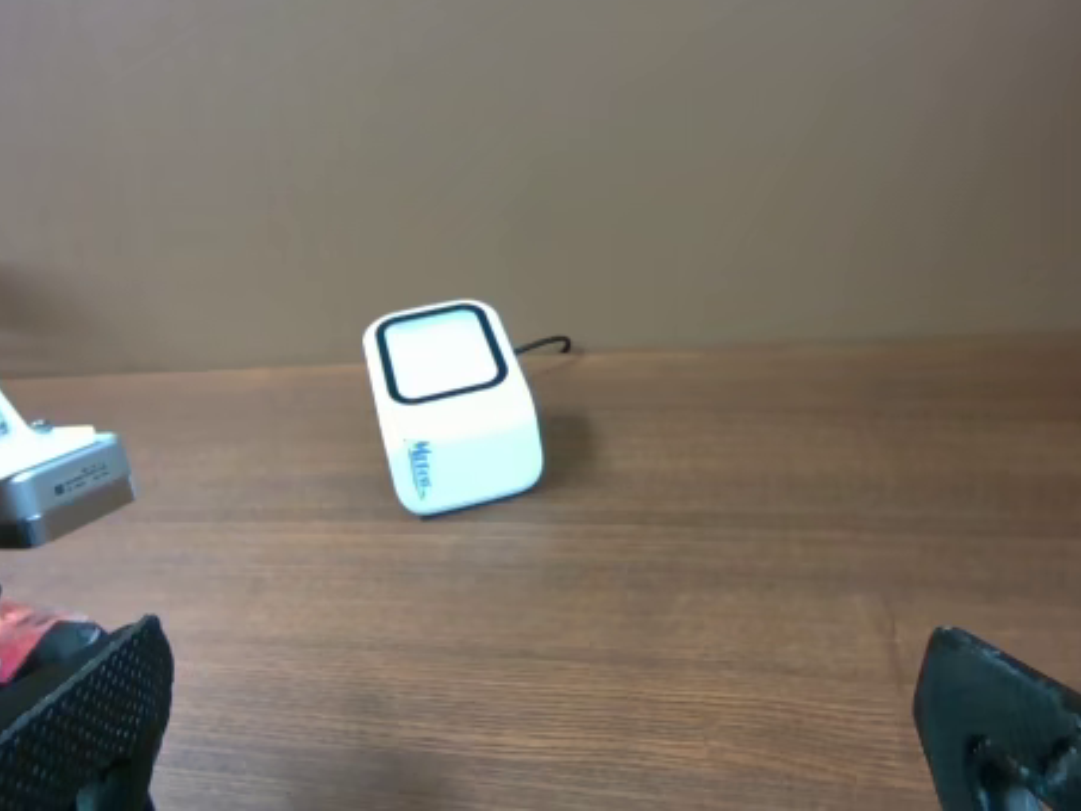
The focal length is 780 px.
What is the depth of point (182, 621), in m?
0.397
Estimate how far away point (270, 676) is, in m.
0.354
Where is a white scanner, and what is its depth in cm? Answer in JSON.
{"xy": [447, 378], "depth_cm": 46.2}
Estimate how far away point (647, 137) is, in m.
0.555
